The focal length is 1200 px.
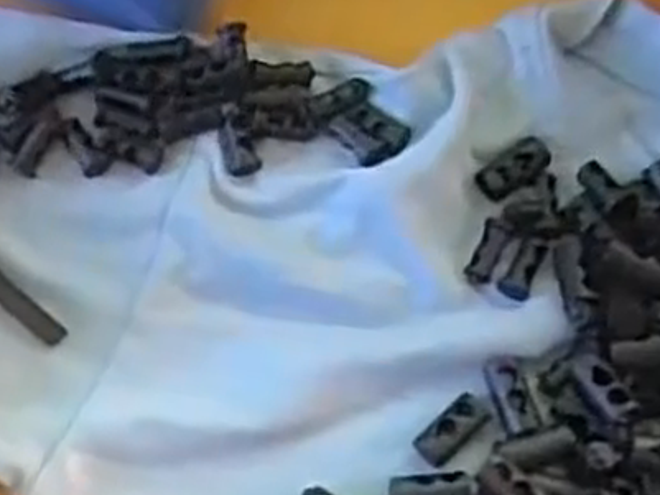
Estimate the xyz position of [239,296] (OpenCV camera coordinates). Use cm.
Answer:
(-2.3, 1.2, 30.1)

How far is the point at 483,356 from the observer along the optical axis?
0.297 m

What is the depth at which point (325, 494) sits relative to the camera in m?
0.285

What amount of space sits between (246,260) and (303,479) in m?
0.056

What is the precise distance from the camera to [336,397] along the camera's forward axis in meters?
0.293

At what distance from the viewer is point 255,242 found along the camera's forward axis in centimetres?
30.3

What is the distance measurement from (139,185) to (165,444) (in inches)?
2.70

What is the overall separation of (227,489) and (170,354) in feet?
0.118

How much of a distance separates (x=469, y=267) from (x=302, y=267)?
4.2 centimetres

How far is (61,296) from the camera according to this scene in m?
0.299

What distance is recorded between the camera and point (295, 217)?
0.304m

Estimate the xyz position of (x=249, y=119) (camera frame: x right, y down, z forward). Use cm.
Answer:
(-2.1, -3.3, 31.2)

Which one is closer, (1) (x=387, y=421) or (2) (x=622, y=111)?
(1) (x=387, y=421)

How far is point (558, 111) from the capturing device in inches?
12.62

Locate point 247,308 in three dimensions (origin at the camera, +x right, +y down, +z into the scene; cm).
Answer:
(-2.1, 1.5, 30.0)

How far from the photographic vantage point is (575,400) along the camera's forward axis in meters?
0.293

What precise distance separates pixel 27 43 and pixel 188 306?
0.275 ft

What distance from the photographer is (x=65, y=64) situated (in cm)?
31.4
